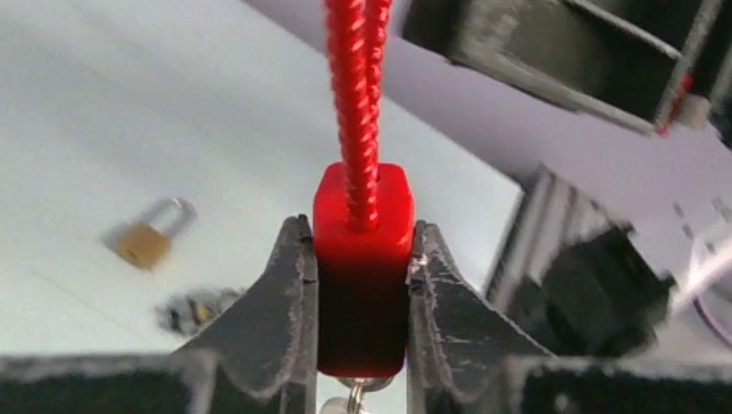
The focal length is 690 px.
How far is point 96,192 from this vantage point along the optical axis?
50.8 cm

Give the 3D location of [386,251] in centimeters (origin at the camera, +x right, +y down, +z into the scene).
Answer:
(0.3, 0.7, 11.4)

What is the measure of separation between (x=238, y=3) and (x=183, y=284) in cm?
40.9

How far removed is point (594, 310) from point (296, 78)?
0.40 meters

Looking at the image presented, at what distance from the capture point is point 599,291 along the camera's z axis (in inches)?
18.64

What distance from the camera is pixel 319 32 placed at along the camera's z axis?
32.53 inches

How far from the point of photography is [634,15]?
0.19 meters

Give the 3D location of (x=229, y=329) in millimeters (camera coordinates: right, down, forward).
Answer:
(-17, 15, 89)

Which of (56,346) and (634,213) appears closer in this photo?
(56,346)

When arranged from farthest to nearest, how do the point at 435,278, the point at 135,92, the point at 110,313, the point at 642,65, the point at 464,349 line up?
the point at 135,92, the point at 110,313, the point at 642,65, the point at 435,278, the point at 464,349

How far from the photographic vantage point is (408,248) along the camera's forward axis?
117 millimetres

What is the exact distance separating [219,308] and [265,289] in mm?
391

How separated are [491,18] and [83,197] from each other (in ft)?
1.39

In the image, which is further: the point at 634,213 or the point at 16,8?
the point at 634,213

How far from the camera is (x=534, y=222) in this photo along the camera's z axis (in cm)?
72.7

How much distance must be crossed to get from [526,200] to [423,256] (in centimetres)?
68.0

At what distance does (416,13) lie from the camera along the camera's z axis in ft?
0.51

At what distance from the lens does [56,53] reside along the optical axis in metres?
0.59

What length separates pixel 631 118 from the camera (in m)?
0.19

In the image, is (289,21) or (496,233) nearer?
(496,233)

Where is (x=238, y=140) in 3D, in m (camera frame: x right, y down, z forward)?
(-0.114, -0.061, 0.617)

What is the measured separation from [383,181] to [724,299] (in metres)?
0.80

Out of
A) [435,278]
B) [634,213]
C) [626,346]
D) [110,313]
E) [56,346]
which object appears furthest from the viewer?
[634,213]
